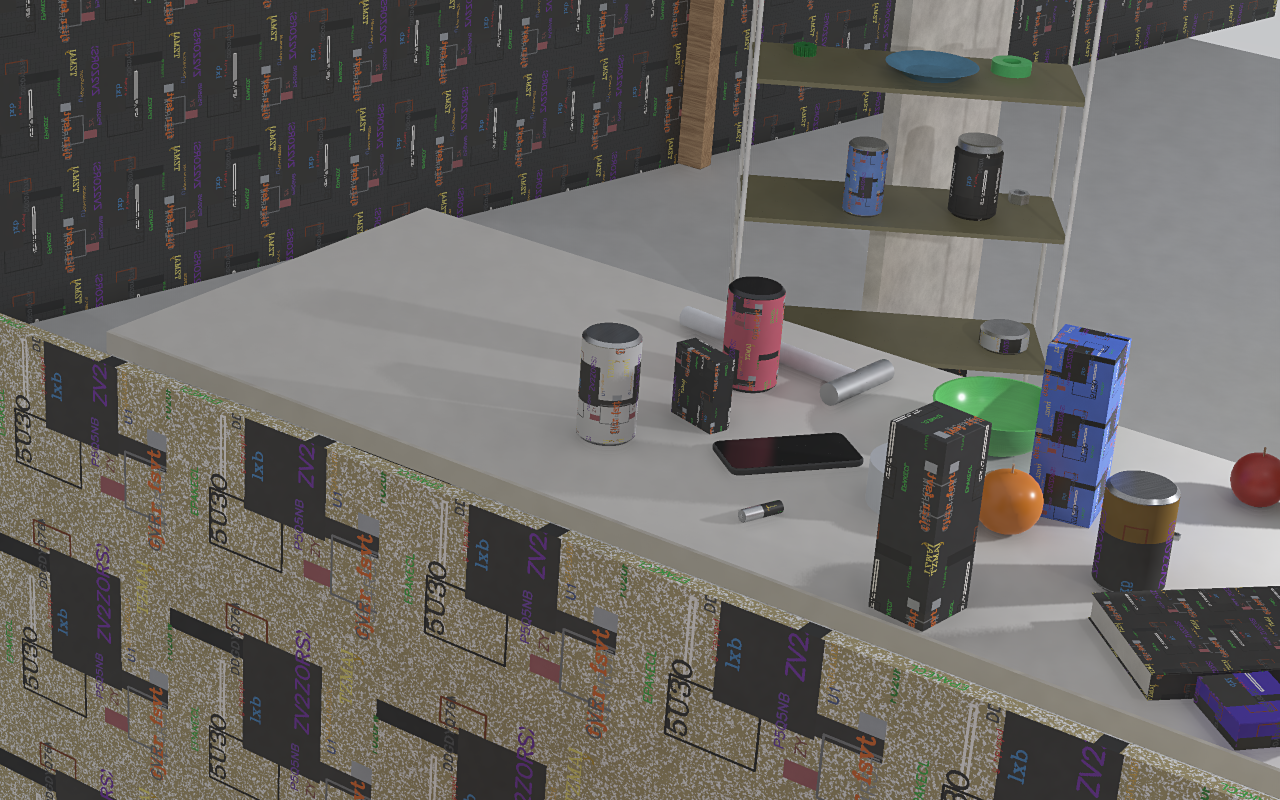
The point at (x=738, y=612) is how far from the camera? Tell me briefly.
The depth of the point at (x=738, y=612) is 2.27m.

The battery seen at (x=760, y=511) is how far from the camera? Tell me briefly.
The depth of the battery seen at (x=760, y=511) is 2.66m.

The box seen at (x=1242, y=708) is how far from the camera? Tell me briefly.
The depth of the box seen at (x=1242, y=708) is 2.32m.

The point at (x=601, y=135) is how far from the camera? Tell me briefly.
The depth of the point at (x=601, y=135) is 5.74m.

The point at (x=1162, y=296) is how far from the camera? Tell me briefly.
The depth of the point at (x=1162, y=296) is 5.38m.

